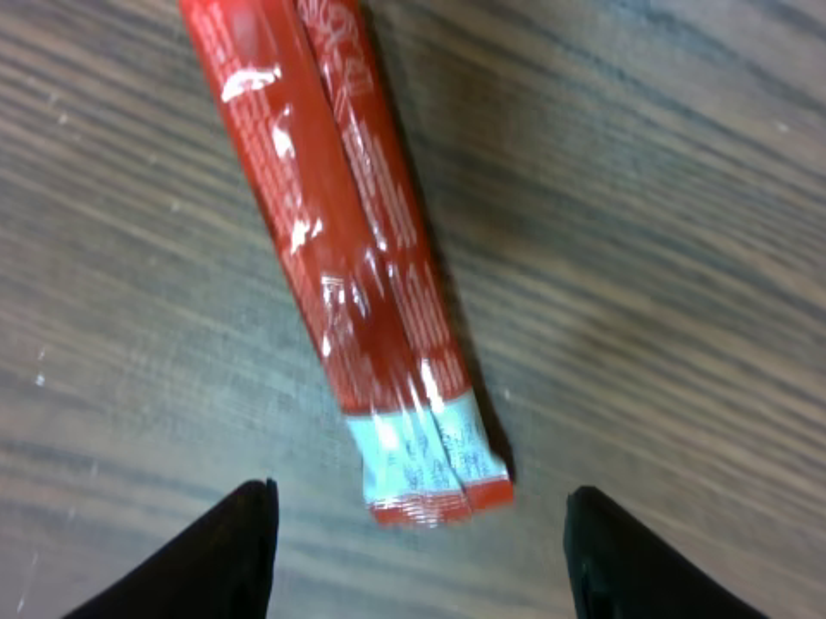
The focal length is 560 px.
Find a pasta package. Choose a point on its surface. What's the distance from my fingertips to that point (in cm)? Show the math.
Where the fingertips would meet: at (424, 512), depth ≈ 9.5 cm
Pasta package: at (302, 105), depth ≈ 9.3 cm
Forward = object depth - fingertip depth = 9.3 - 9.5 = -0.2 cm
Right of the fingertips ≈ -2.0 cm
Down from the fingertips ≈ -6.9 cm
Straight-line distance = sqrt(forward^2 + right^2 + down^2) = sqrt((-0.2)^2 + (-2.0)^2 + (-6.9)^2) = 7.2 cm
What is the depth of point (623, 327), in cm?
11.4
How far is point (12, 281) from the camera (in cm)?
12.4
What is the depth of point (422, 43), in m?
0.098
